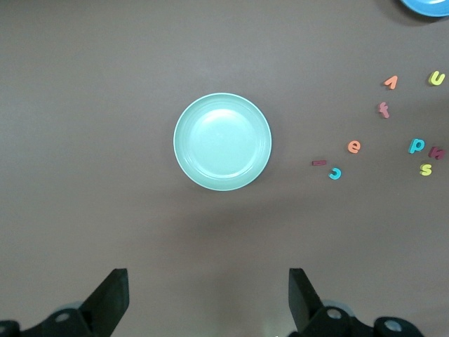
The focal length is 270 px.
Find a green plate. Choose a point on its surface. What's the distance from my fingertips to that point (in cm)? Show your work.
Where the fingertips would meet: at (209, 274), depth ≈ 16.4 cm
Green plate: at (222, 141), depth ≈ 56.5 cm
Ahead = object depth - fingertip depth = 56.5 - 16.4 = 40.1 cm
Right of the fingertips ≈ 0.1 cm
Down from the fingertips ≈ -12.5 cm
Straight-line distance = sqrt(ahead^2 + right^2 + down^2) = sqrt(40.1^2 + 0.1^2 + (-12.5)^2) = 42.0 cm
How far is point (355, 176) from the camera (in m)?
0.58
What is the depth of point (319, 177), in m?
0.58
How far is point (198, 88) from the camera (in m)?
0.55
